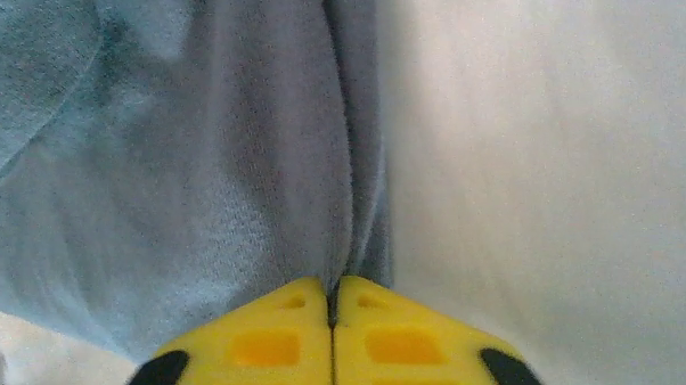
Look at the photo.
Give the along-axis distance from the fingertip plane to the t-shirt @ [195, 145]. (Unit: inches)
2 inches.

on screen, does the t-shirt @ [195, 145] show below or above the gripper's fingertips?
Above.

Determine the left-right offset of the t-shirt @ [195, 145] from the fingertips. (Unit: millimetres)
39 millimetres left.

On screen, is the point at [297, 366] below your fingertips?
Yes.

